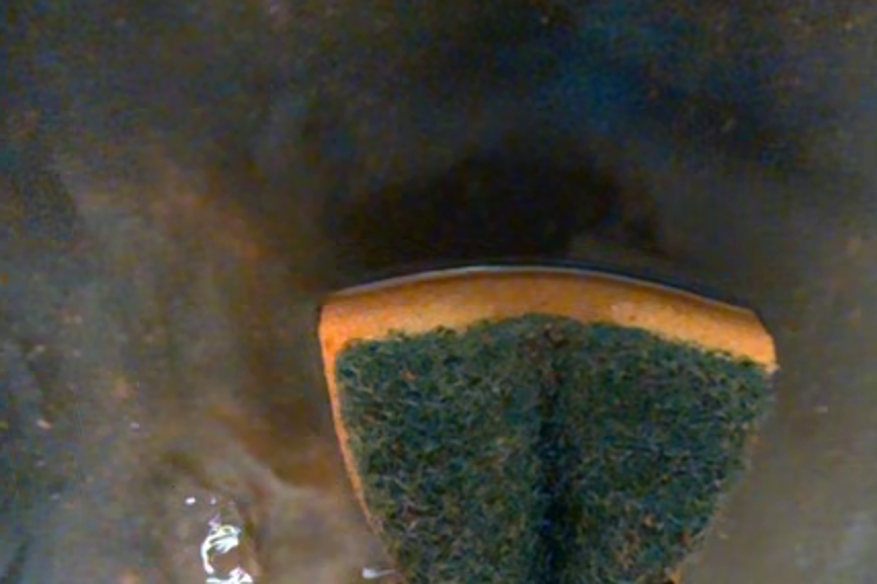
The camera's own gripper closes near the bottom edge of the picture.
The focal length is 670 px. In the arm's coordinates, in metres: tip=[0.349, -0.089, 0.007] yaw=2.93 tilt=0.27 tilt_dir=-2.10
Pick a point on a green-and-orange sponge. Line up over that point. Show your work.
Green-and-orange sponge: at (554, 470)
Going straight down, the gripper lands at: (533, 582)
Gap right in the image ≈ 0.001 m
Gap up in the image ≈ 0.023 m
Image right, in the arm's axes = (cos(yaw), sin(yaw)) = (cos(2.93), sin(2.93)) = (-0.978, 0.210)
Image up, in the arm's axes = (-sin(yaw), cos(yaw)) = (-0.210, -0.978)
Move = gap right · image right + gap up · image up = 0.001 · (-0.978, 0.210) + 0.023 · (-0.210, -0.978) = (-0.006, -0.022) m
New position = tip + move = (0.349, -0.089) + (-0.006, -0.022) = (0.343, -0.111) m
Length of the move = √((-0.006)² + (-0.022)²) = 0.023 m
Lined up before the move (within 0.02 m)? 0.023 ≥ 0.02, so no
